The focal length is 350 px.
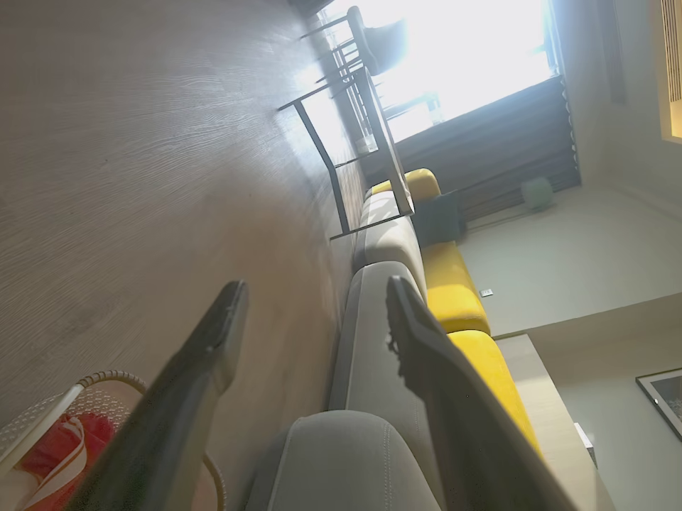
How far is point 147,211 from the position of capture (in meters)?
0.714

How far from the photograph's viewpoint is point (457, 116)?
11.649ft

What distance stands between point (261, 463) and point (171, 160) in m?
0.729

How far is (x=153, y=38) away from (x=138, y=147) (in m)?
0.405

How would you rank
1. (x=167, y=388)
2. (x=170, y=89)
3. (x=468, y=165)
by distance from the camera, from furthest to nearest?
(x=468, y=165) > (x=170, y=89) > (x=167, y=388)

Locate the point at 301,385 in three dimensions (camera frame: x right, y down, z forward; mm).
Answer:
(-125, 404, 1091)

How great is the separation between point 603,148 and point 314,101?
10.274ft

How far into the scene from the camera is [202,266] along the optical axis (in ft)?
2.727

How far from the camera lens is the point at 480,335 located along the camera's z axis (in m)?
1.996

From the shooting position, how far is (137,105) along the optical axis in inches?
30.43

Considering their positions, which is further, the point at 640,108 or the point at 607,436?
the point at 640,108

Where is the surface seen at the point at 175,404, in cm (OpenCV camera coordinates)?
(-3.3, 3.0, 6.8)

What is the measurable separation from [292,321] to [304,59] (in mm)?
2157

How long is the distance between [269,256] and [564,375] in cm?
246.2

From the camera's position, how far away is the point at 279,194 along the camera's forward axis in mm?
1385

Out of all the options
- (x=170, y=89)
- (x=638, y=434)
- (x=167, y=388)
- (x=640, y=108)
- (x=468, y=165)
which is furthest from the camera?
(x=468, y=165)

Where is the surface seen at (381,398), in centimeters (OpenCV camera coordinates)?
(11.9, 43.1, 106.4)

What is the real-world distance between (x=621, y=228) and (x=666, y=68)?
1.323 metres

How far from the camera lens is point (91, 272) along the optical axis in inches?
21.95

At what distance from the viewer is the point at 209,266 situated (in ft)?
2.812

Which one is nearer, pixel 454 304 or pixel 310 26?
pixel 454 304

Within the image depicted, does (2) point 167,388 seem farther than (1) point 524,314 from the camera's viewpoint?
No

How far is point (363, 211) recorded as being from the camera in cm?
272.3
